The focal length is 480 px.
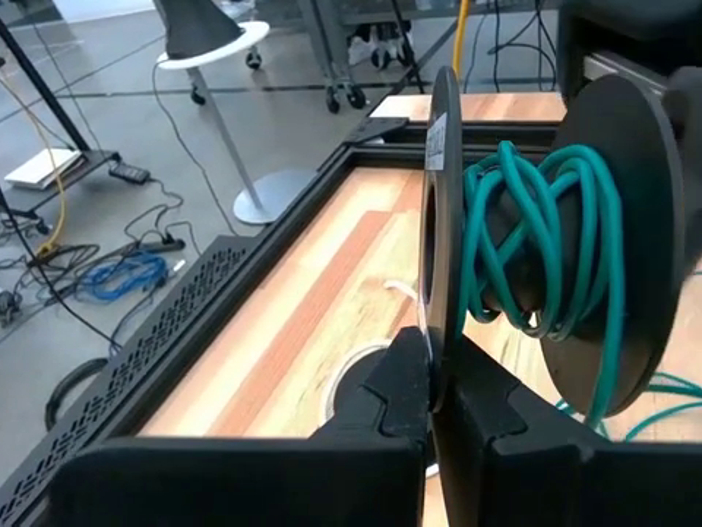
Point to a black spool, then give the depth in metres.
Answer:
[651,227], 0.092 metres

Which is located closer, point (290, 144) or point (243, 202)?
point (243, 202)

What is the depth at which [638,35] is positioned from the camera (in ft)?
0.419

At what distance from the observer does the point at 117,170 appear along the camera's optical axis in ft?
8.120

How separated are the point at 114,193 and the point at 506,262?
2.631 metres

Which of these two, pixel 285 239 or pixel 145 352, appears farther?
pixel 145 352

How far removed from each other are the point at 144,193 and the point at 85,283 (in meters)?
0.616

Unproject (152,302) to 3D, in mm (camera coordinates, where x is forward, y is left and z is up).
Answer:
(1699, 688, -136)

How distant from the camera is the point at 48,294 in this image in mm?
1918

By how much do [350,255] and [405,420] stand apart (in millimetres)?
370

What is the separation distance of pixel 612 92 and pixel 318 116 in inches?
100.09

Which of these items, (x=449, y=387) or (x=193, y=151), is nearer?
(x=449, y=387)

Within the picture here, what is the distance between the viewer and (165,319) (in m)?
0.698

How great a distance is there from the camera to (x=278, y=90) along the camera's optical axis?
2.971m

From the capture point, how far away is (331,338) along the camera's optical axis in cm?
36.4

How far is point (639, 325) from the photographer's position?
9.4cm

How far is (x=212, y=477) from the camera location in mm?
35

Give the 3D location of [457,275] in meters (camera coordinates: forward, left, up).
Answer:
(0.085, -0.019, -0.002)
